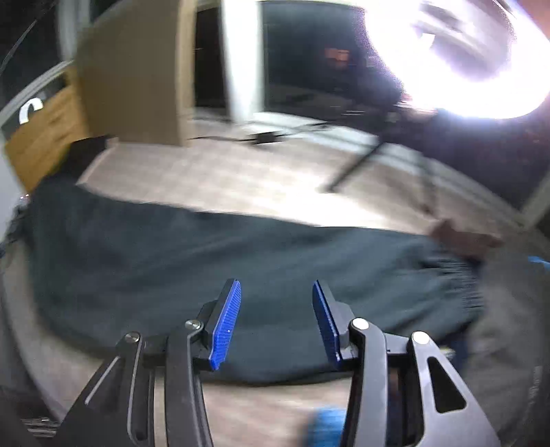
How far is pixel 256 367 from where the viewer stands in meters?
0.167

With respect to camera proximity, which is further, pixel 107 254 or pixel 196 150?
pixel 196 150

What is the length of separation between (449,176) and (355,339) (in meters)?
0.485

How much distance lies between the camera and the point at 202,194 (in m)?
0.301

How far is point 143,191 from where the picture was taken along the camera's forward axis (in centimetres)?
31.0

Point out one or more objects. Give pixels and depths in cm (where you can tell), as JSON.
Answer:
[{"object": "gathered elastic waistband", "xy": [457, 279]}, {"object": "brown garment", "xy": [461, 237]}, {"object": "tripod leg", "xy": [358, 165], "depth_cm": 30.3}, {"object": "trousers", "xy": [241, 261], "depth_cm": 22.7}]

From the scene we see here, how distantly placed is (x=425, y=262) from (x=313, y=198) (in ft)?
0.603

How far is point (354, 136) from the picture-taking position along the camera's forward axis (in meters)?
0.395

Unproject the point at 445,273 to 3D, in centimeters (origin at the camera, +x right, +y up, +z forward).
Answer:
(23.3, -5.9, 21.6)

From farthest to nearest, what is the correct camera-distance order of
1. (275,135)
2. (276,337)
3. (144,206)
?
(275,135) > (144,206) > (276,337)

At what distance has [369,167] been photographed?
1.145 feet

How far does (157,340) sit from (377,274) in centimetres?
22.7

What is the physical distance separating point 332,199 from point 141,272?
0.275m

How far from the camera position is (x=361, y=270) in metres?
0.224

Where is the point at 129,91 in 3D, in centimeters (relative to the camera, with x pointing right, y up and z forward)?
(-36.0, 34.2, 34.1)

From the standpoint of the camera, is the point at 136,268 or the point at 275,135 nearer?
the point at 136,268

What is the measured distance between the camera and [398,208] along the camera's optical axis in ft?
0.968

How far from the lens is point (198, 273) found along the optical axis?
0.217m
